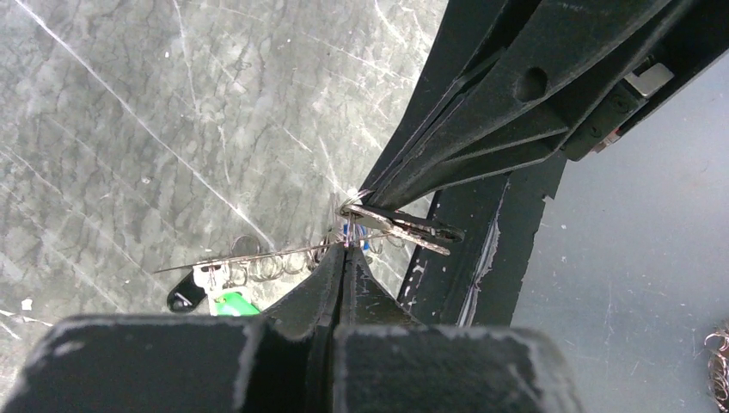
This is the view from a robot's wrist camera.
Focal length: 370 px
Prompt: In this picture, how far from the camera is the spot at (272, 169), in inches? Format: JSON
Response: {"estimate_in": 12.0}

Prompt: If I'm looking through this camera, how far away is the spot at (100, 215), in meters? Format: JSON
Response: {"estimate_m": 0.265}

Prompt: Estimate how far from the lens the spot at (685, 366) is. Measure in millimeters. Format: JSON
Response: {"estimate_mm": 433}

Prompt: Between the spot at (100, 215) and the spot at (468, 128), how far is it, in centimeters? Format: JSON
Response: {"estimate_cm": 27.1}

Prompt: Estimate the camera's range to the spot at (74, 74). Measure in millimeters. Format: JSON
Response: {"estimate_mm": 266}

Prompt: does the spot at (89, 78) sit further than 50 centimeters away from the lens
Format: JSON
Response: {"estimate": false}

